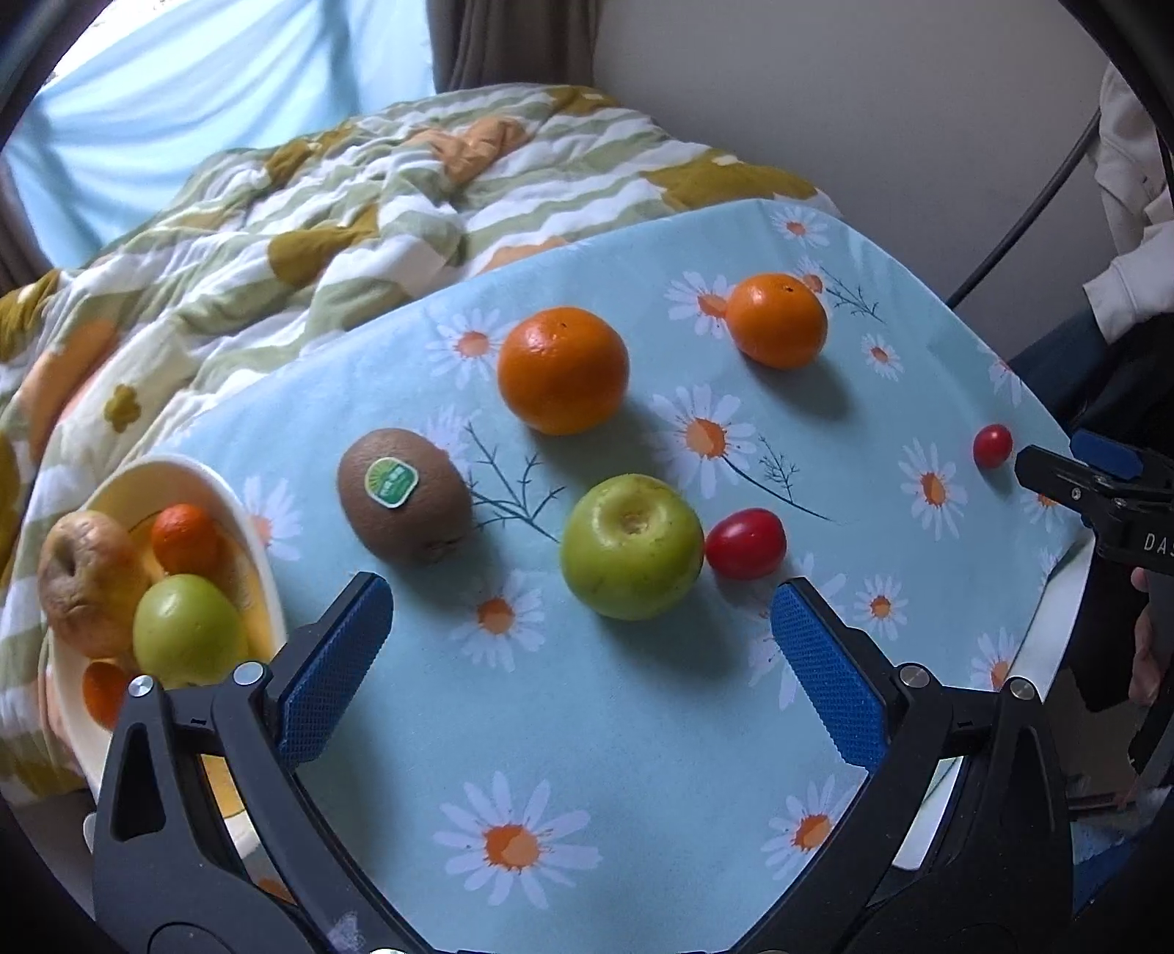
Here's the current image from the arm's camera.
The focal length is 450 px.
Prompt: Turn the picture a full 360 degrees. Is the kiwi now to the right or left of the cherry tomato at (745, 543)?
Response: left

Prompt: An arm moving in from the image's left side grabs the first object it reaches horizontally. Which is it, the kiwi or the cherry tomato at (745, 543)?
Response: the kiwi

Prompt: Would the test x > width / 2 evaluate to true for the bowl at (249, 529)?
Response: no

